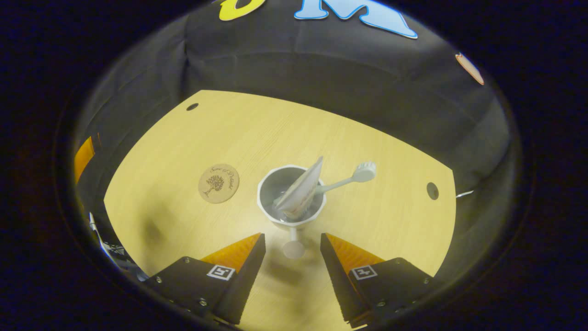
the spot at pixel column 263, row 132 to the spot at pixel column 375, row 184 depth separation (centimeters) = 6
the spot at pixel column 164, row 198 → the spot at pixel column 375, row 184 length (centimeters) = 41
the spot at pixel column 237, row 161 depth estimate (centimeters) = 27
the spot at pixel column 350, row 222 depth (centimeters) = 22
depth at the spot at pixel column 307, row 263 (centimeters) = 19
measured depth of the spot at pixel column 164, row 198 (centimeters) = 21
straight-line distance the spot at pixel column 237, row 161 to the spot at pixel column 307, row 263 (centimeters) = 23
